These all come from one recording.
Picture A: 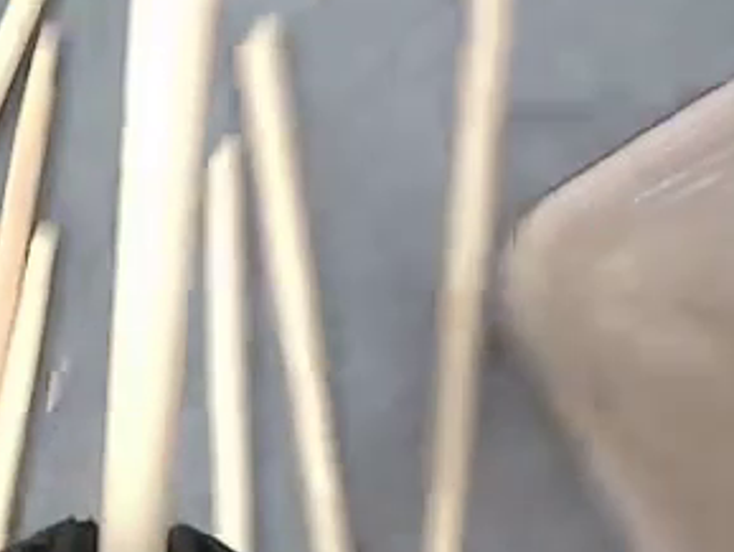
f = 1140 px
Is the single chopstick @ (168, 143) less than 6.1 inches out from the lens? yes
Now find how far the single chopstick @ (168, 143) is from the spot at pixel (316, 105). Best guess: 4.3 inches.
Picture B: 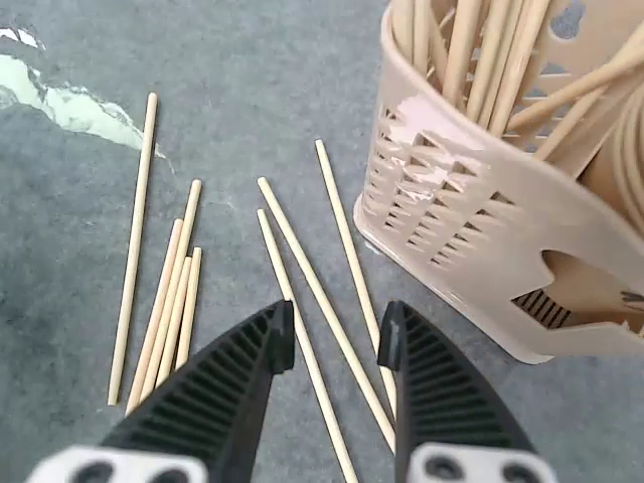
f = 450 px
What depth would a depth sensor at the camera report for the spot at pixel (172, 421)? The depth is 3.4 inches.
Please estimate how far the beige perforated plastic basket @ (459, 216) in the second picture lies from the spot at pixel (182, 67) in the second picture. Roughly 8.9 inches.
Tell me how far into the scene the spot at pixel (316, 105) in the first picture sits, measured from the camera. Around 8.5 inches.
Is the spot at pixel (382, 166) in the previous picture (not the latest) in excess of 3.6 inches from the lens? yes
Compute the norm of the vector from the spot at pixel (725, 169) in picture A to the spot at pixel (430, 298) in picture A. Straight line: 2.3 inches.
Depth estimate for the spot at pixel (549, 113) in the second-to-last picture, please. The camera is 8.9 inches from the spot at pixel (549, 113) in the second-to-last picture.
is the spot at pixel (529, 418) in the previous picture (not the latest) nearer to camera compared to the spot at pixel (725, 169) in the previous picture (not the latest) no
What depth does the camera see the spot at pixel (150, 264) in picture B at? 10.6 inches from the camera.
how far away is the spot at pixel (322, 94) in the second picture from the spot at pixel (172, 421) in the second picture About 10.1 inches.
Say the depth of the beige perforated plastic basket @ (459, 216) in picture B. Somewhere near 7.0 inches.
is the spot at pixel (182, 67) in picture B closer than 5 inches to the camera no
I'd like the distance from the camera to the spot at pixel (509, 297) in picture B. I'd say 8.1 inches.
